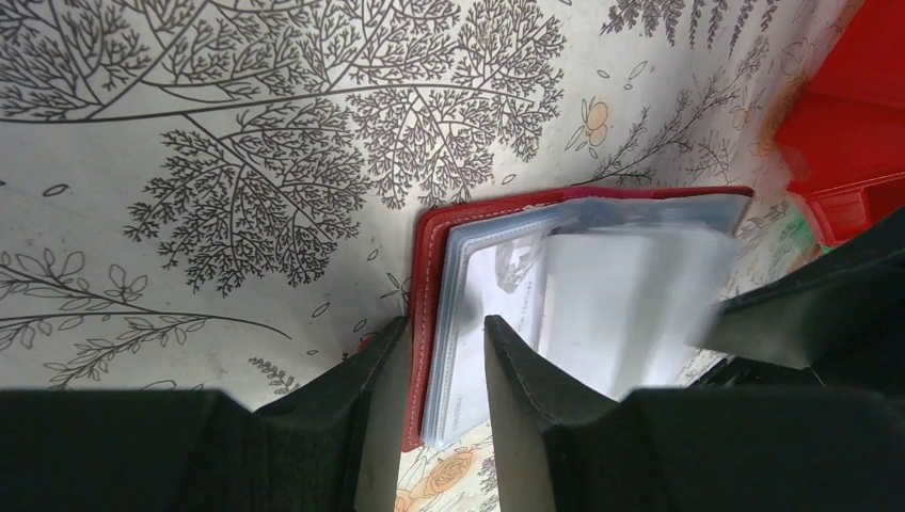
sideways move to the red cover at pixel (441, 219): 2 millimeters left
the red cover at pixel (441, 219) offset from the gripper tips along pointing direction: 15 millimeters
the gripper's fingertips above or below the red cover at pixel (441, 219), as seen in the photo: below
